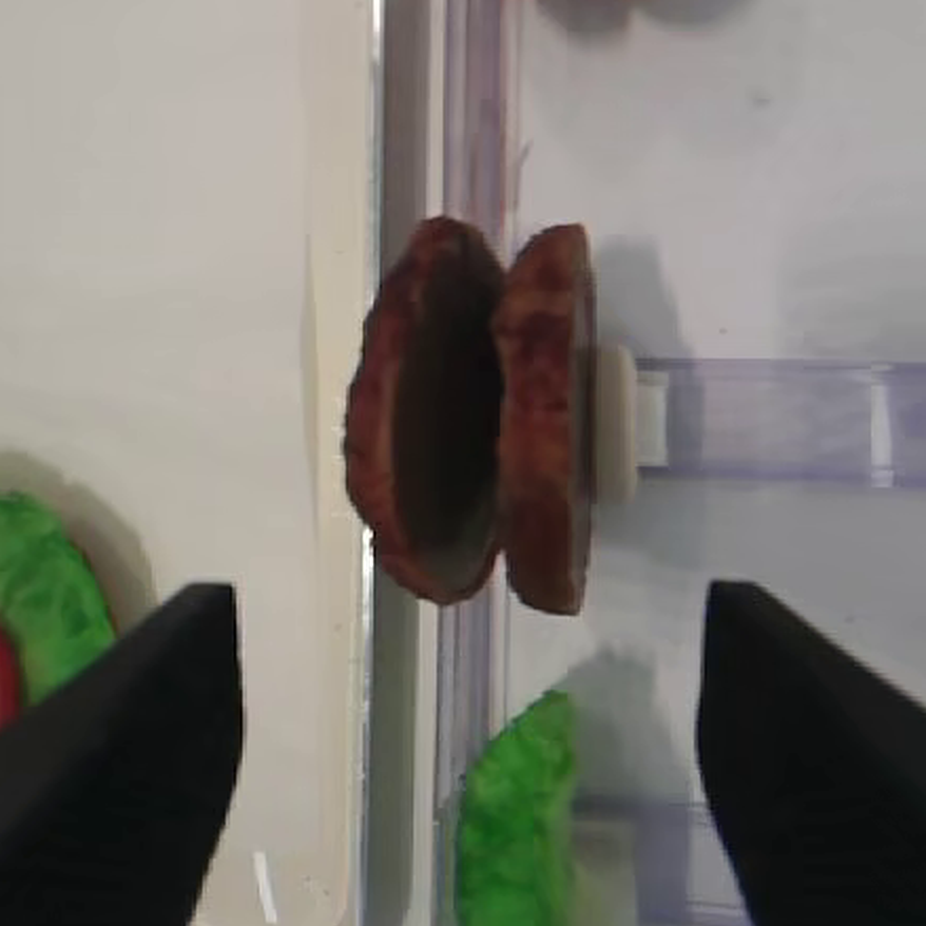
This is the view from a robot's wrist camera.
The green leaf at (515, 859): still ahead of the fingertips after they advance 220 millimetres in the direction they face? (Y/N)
N
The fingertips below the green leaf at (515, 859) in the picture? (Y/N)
N
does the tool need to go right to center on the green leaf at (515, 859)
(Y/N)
Y
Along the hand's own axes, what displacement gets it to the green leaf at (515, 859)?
right by 13 millimetres, down by 142 millimetres, forward by 114 millimetres
